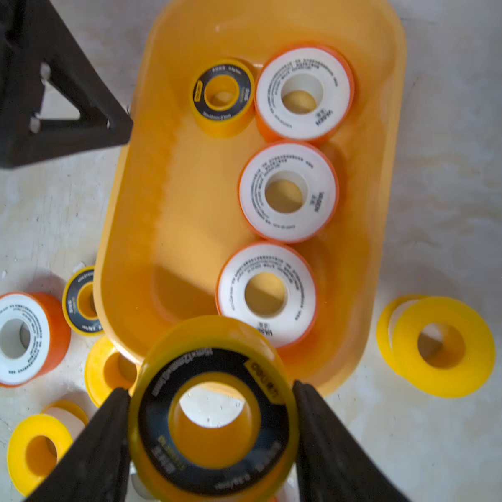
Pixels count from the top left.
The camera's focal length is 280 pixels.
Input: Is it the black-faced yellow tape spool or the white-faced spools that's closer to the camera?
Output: The black-faced yellow tape spool.
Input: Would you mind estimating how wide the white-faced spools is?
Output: 7.1 centimetres.
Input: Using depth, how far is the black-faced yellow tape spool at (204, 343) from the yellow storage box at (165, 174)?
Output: 18.9 centimetres.
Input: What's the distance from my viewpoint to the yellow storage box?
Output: 24.4 centimetres.
